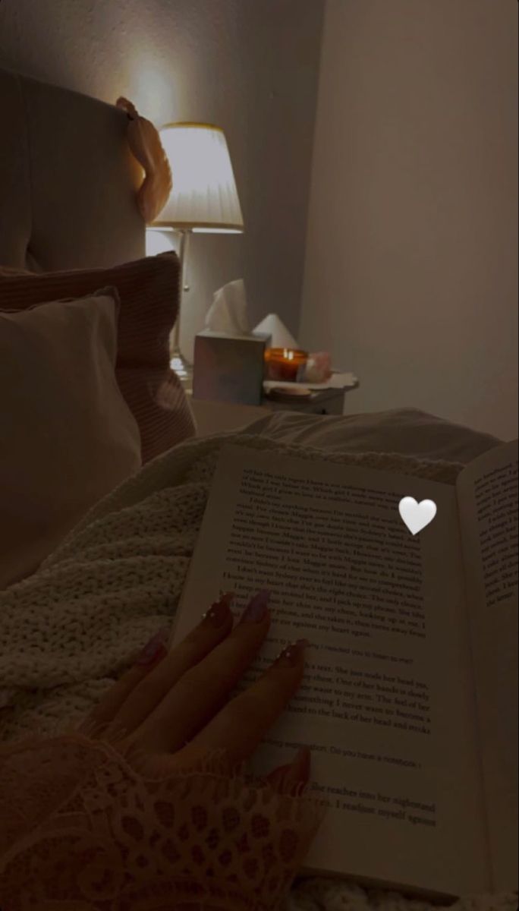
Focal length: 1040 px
Depth-wise, which is further back, the white tissue at [228, 310] or point [149, 584]? Answer: the white tissue at [228, 310]
Give me the range from the camera to the table lamp. Answer: roughly 5.7 feet
From where this photo was taken, how far away is the tissue box? Answer: roughly 5.5 feet
Could you check if point [83, 223] is closer to the camera than 2 feet? (yes/no) Answer: no
Find the depth of point [74, 440]. Answer: roughly 3.3 feet
the depth at point [234, 259]? Answer: roughly 7.2 feet
What's the 3D distance the white tissue at [228, 310] to the table lamp at [196, 200]? Answer: roughly 0.7 feet
